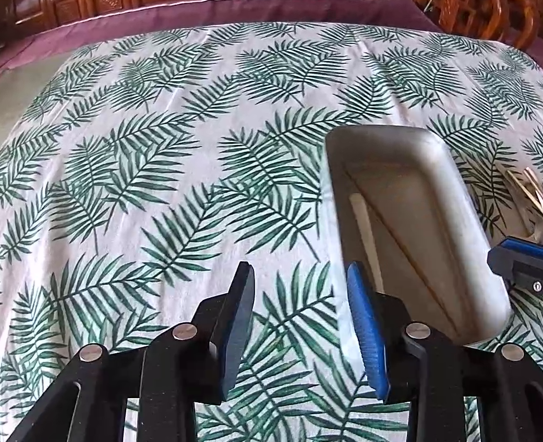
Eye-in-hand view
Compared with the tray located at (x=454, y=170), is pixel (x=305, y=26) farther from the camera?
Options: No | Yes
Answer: Yes
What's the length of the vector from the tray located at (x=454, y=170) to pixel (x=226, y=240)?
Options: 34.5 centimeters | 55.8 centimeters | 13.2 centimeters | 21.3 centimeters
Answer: 21.3 centimeters
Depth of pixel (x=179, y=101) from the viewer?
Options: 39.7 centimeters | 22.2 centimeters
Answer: 39.7 centimeters
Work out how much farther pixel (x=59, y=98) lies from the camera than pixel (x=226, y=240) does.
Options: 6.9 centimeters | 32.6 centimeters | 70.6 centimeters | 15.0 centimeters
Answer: 15.0 centimeters
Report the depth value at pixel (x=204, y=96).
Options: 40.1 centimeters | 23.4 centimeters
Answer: 40.1 centimeters
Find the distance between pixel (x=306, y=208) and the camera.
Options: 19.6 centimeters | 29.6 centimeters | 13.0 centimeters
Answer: 29.6 centimeters
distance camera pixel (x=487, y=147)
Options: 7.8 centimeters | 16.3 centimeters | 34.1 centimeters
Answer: 34.1 centimeters
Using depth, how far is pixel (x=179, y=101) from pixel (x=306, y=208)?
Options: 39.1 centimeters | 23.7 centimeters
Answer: 23.7 centimeters
